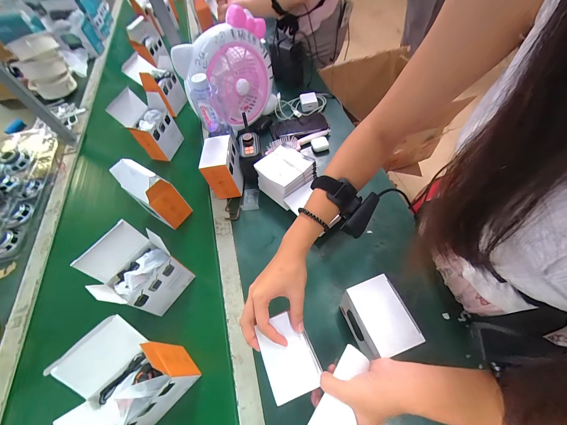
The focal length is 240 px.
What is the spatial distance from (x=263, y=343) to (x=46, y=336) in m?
0.605

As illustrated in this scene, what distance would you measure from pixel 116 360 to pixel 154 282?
0.387 ft

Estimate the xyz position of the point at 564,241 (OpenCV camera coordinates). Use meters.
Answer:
(0.190, 0.020, 0.166)

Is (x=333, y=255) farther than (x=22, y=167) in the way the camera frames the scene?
No

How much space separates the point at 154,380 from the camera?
1.096 feet

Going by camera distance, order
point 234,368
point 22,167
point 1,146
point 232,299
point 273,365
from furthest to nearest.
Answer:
point 1,146, point 22,167, point 232,299, point 234,368, point 273,365

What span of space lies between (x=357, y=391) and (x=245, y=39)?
2.393 feet

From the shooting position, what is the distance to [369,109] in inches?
42.26

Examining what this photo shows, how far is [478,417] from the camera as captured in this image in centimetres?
22.7

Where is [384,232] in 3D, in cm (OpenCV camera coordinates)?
(21.4, 4.2, 52.1)

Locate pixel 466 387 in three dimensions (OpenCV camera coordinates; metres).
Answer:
(0.184, 0.176, 0.246)

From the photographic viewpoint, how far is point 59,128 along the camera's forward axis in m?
0.740

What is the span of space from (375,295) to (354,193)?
0.495ft

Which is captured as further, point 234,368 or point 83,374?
point 234,368

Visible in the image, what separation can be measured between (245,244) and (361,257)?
9.88 inches

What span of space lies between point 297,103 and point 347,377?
73.2 centimetres

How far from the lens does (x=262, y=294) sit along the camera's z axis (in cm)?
32.1

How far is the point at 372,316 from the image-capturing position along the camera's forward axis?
1.108ft

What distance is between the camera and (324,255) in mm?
528

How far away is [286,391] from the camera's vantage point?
303mm

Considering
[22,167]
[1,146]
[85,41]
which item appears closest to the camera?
[22,167]

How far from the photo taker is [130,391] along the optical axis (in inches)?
12.97

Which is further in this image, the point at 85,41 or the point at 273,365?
the point at 85,41
